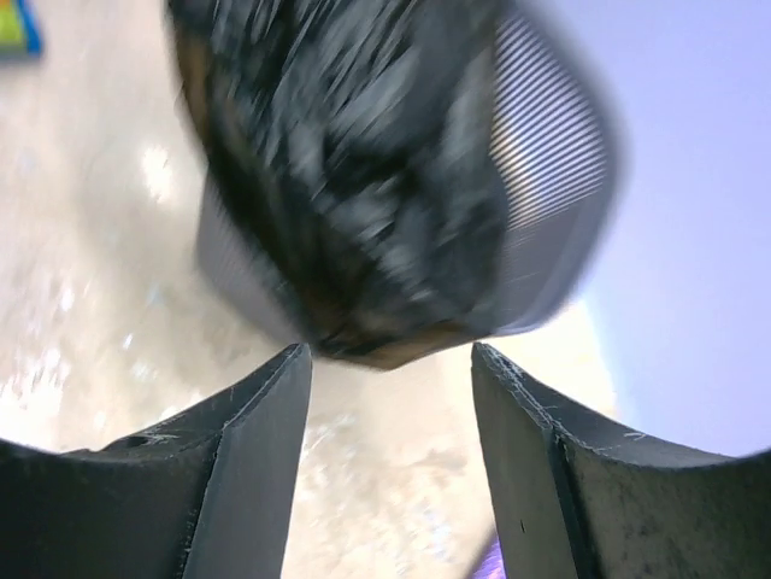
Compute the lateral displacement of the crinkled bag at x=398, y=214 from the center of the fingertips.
Right by 0.3 cm
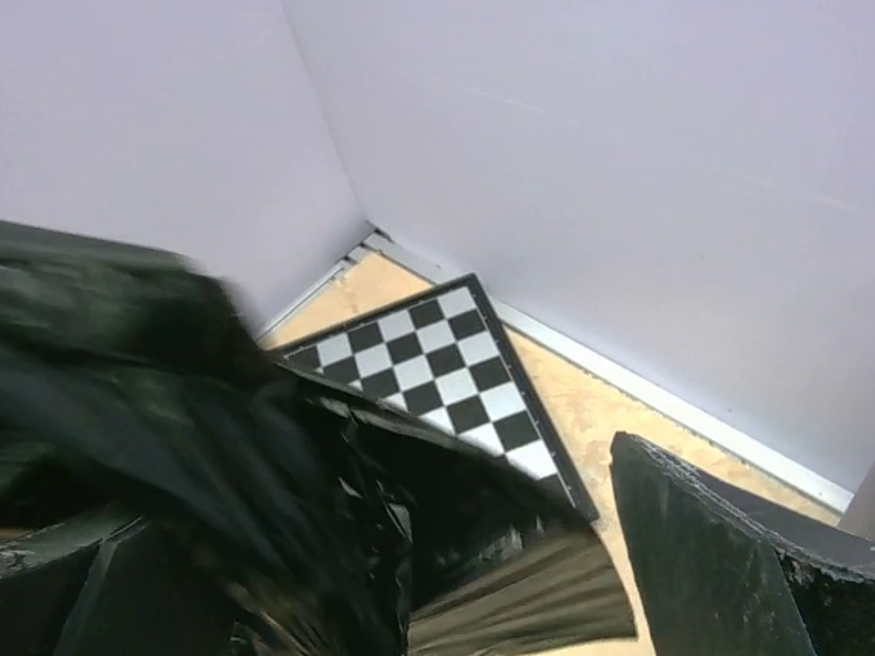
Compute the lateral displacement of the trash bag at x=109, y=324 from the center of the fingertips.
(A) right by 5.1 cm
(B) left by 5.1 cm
B
